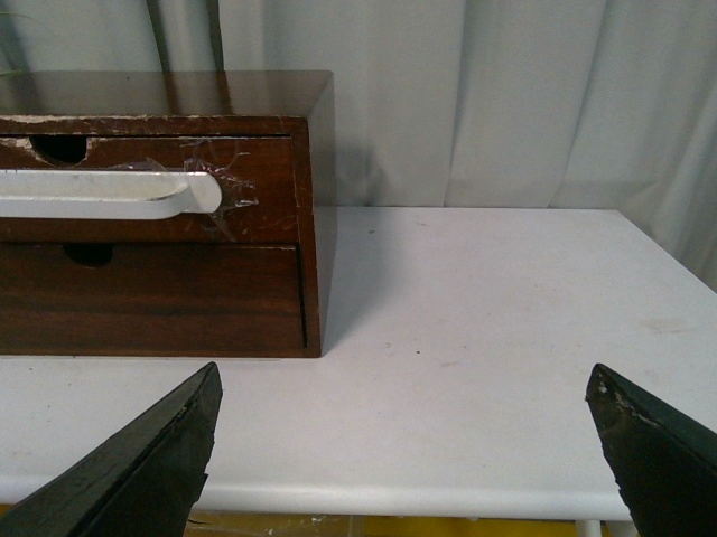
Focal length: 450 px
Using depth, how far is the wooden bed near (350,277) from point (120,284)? I can't answer that: there isn't a wooden bed in the photo.
Give the pixel coordinates of any drawer. (263,168)
Where in the image do you see the chest, and how far from the camera (in inches)? (213,269), 13.5 inches
